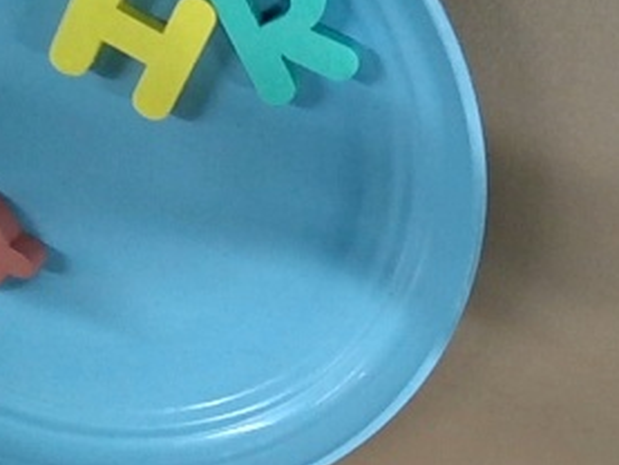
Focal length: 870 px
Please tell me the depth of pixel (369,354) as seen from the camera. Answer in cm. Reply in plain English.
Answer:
Looks like 23.4 centimetres.
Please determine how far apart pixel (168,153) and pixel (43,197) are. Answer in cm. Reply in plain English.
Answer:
3.5 centimetres
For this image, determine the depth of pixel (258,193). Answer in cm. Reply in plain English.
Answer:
22.6 centimetres, roughly.
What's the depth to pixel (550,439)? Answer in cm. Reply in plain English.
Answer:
About 25.7 centimetres from the camera.
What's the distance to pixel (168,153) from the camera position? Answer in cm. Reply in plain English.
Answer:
Close to 22.4 centimetres.
